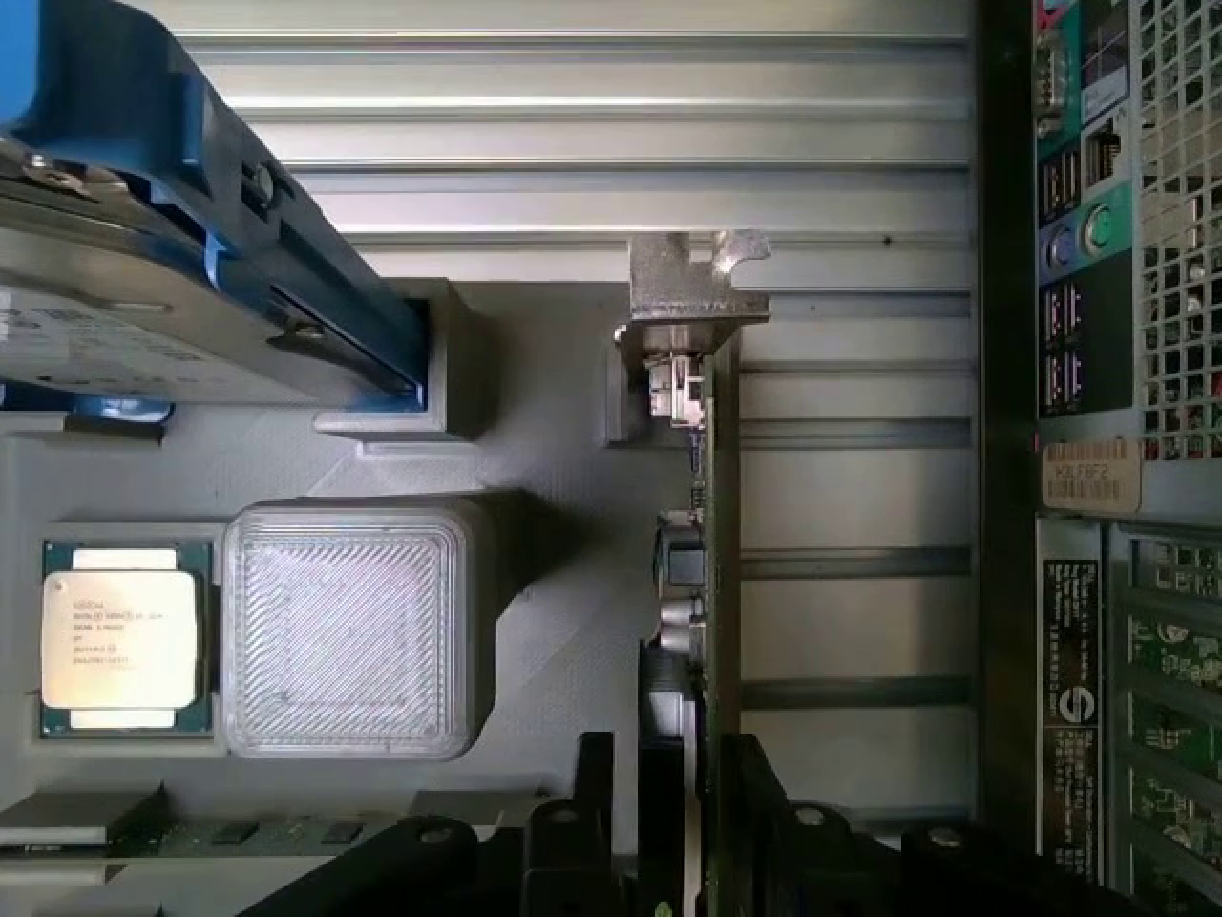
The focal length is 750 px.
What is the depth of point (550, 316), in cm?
22.2
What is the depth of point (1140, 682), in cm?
19.9
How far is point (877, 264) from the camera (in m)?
0.229
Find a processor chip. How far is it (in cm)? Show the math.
Location: (121, 629)
Endpoints: (42, 639), (199, 639)
Span in the image = 199 - 42 = 157 px
Physical span ≈ 4.3 cm
Distance from the camera = focal length × physical span / span in the image = 750 × 4.3 / 157 = 20.5 cm
